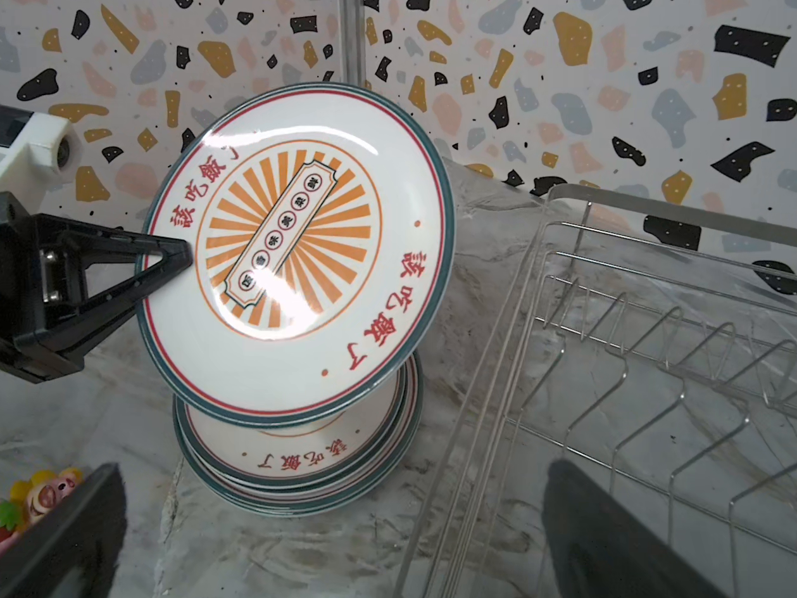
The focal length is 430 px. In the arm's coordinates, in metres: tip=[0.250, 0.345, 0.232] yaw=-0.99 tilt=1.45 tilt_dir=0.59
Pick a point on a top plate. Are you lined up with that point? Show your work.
Top plate: at (305, 198)
Going straight down, the gripper lands: below the picture
Offset right in the picture ≈ -0.017 m
Offset up in the picture ≈ 0.165 m
Picture right, in the arm's axes = (cos(yaw), sin(yaw)) = (cos(-0.99), sin(-0.99)) = (0.549, -0.836)
Picture up, in the arm's axes = (-sin(yaw), cos(yaw)) = (0.836, 0.549)
Move = offset right × picture right + offset up × picture up = -0.017 × (0.549, -0.836) + 0.165 × (0.836, 0.549) = (0.129, 0.105) m
Goal = tip + move = (0.250, 0.345) + (0.129, 0.105) = (0.379, 0.450) m
Length of the move = √(0.129² + 0.105²) = 0.166 m
Lined up (within 0.02 m)? 0.166 ≥ 0.02, so no
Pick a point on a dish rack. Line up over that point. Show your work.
Dish rack: at (744, 393)
Going straight down, the gripper lands: below the picture
Offset right in the picture ≈ 0.320 m
Offset up in the picture ≈ 0.169 m
Picture right, in the arm's axes = (cos(yaw), sin(yaw)) = (cos(-0.99), sin(-0.99)) = (0.549, -0.836)
Picture up, in the arm's axes = (-sin(yaw), cos(yaw)) = (0.836, 0.549)
Move = offset right × picture right + offset up × picture up = 0.320 × (0.549, -0.836) + 0.169 × (0.836, 0.549) = (0.317, -0.175) m
Goal = tip + move = (0.250, 0.345) + (0.317, -0.175) = (0.567, 0.170) m
Length of the move = √(0.317² + (-0.175)²) = 0.362 m
Lined up already (within 0.02 m)? 0.362 ≥ 0.02, so no
